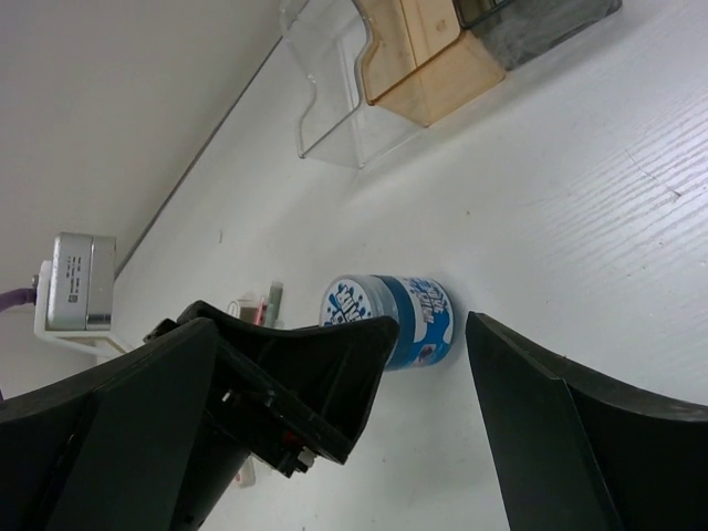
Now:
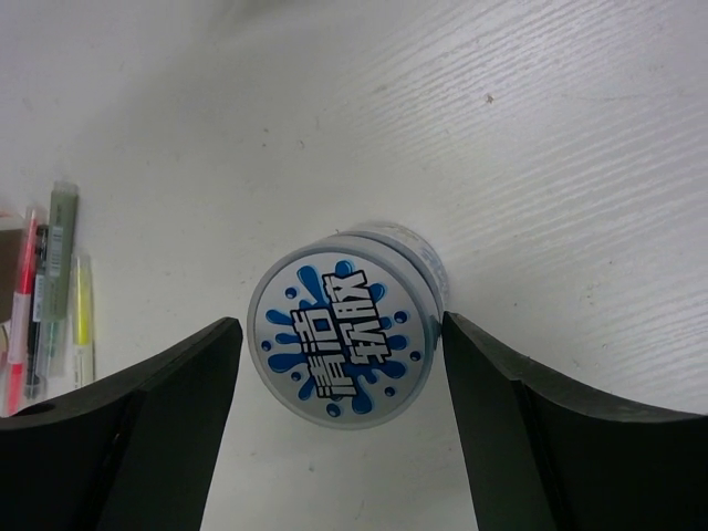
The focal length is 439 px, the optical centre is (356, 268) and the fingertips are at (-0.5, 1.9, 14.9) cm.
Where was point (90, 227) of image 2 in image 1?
[286, 305]
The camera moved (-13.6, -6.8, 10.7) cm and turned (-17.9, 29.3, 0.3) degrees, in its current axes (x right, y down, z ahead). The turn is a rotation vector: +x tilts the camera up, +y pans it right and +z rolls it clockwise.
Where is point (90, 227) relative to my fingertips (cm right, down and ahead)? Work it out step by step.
Match in image 1: (286, 305)
Lens distortion: small
With the camera's turn undone = (286, 305) rotated by (17.9, -29.3, -0.3) degrees = (0, 155)
Parallax in x = 0 - 90 = -90 px
Pixels from centre = 0 - 356 = -356 px
Depth = (focal length × move right - pixels from centre × move ahead) / parallax = (439 × (-13.6) - (-356) × 10.7) / (-90) = (-5970.4 - (-3809.2)) / (-90) = -2161.2 / (-90) = 24.0 cm
Right of the camera ≈ -14.7 cm
Down from the camera ≈ -2.3 cm
Offset = (right, down, depth) - fingertips = (-14.7, -2.3, 24.0) - (-0.5, 1.9, 14.9) = (-14.2, -4.2, 9.1) cm
Between the fingers? no
